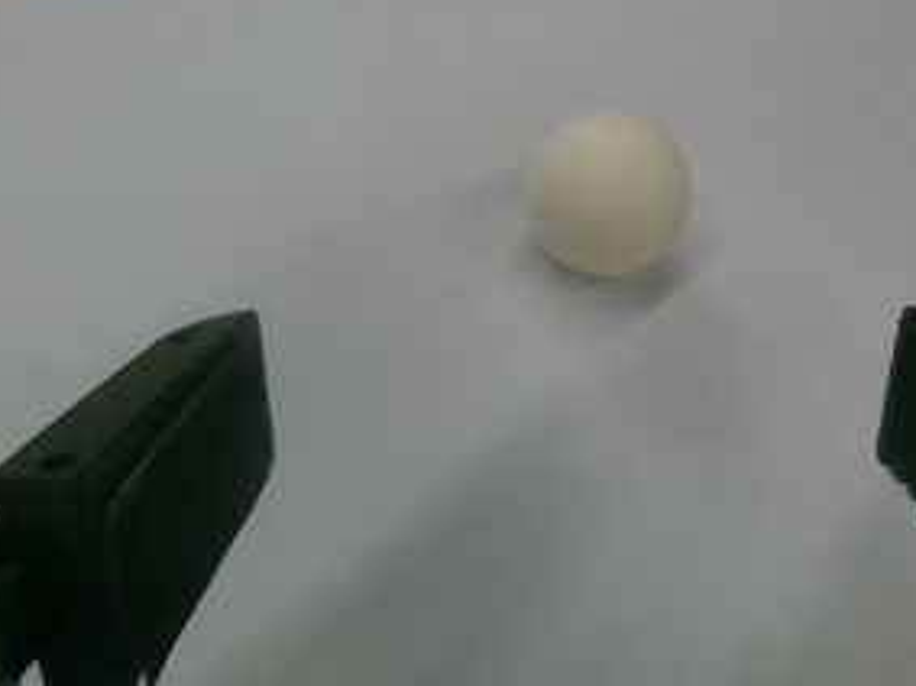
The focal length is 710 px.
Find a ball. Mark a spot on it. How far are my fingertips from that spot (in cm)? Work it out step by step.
Where the fingertips would meet: at (565, 344), depth ≈ 11.4 cm
Ball: at (613, 192), depth ≈ 15.7 cm
Forward = object depth - fingertip depth = 15.7 - 11.4 = 4.3 cm
Right of the fingertips ≈ 1.4 cm
Down from the fingertips ≈ -3.1 cm
Total distance = √(forward² + right² + down²) = √(4.3² + 1.4² + (-3.1)²) = 5.5 cm
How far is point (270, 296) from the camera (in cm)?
17.2
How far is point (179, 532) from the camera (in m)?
0.07
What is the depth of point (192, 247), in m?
0.18
